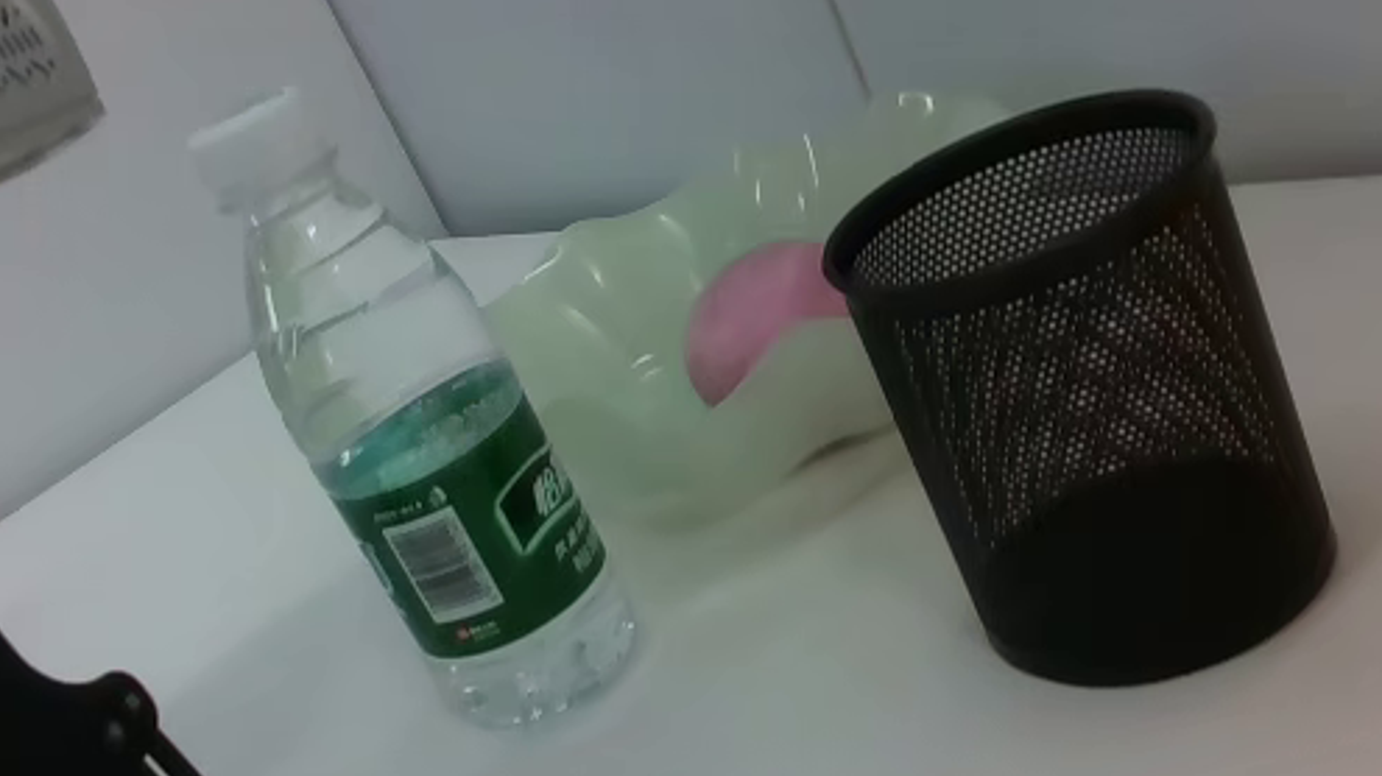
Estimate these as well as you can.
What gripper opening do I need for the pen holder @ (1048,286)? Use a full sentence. Edge to edge, the pen holder @ (1048,286) spans 76 millimetres.
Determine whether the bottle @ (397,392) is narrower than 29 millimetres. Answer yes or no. no
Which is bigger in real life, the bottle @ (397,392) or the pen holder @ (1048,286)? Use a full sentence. When sizing up the bottle @ (397,392) and the pen holder @ (1048,286), the larger one is the bottle.
